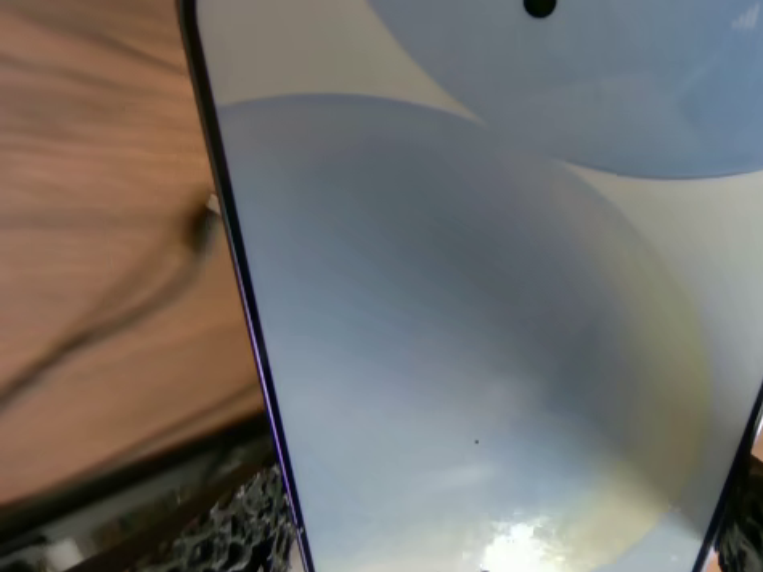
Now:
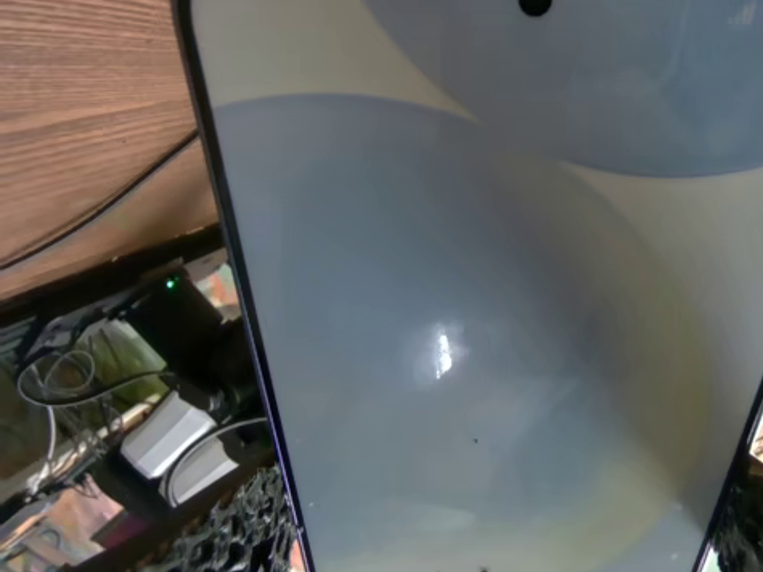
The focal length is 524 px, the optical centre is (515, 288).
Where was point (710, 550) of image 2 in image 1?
moved
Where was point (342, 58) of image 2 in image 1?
moved
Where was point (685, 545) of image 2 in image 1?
moved
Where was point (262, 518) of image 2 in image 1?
on the gripper
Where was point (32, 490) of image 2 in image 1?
out of view
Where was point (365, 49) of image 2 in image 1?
moved
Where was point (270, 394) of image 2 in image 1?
on the gripper
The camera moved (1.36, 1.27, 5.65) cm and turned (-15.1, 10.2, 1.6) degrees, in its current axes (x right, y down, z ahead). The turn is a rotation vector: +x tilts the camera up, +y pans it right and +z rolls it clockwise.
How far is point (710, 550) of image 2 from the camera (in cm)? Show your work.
In image 1: it moved, so can't triangulate
Estimated depth ≈ 8.9 cm
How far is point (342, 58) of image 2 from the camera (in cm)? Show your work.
In image 1: it moved, so can't triangulate
Estimated depth ≈ 5.8 cm
